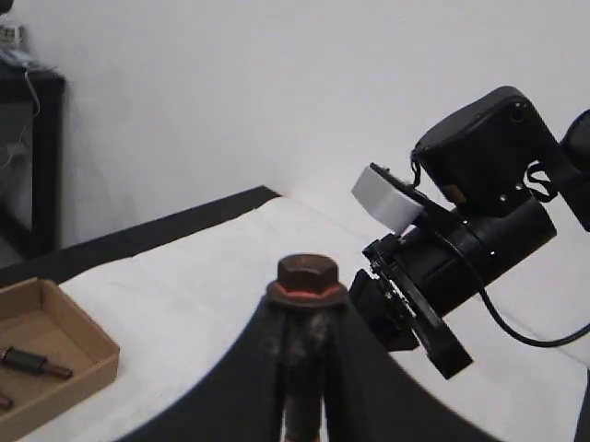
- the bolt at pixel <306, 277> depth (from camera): 106 millimetres.
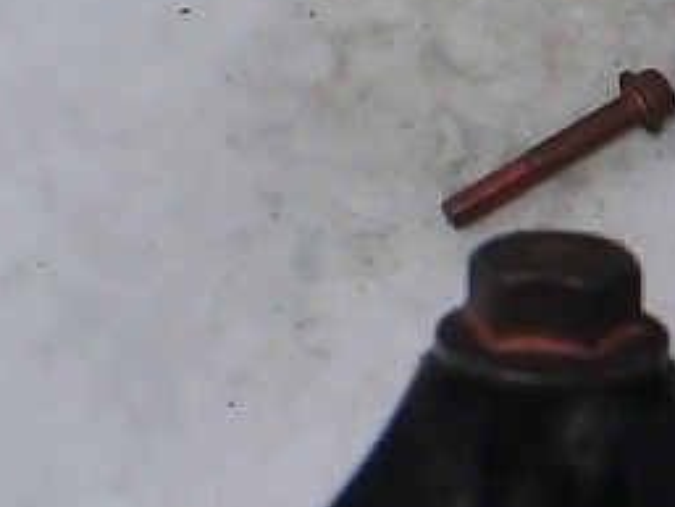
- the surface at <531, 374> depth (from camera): 102 millimetres.
